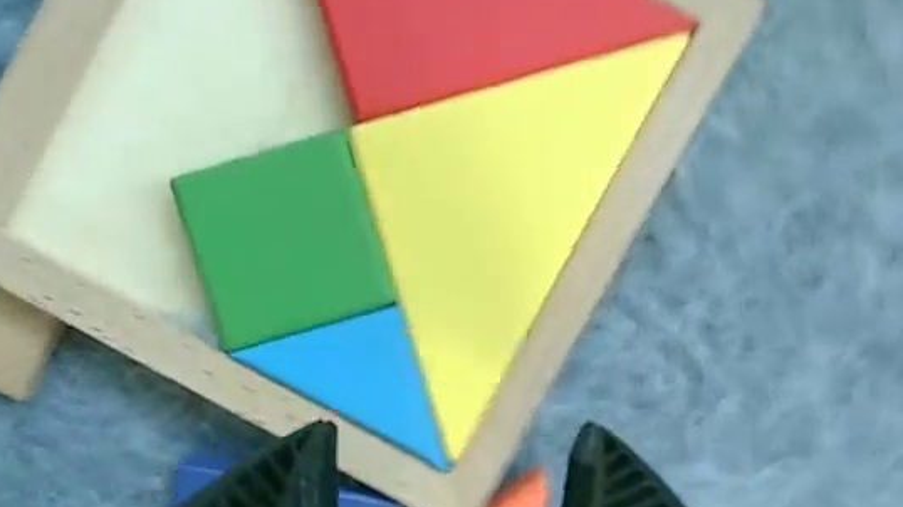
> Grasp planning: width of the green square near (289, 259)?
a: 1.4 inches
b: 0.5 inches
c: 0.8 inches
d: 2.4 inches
a
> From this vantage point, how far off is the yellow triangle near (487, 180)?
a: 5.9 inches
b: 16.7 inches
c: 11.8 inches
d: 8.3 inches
a
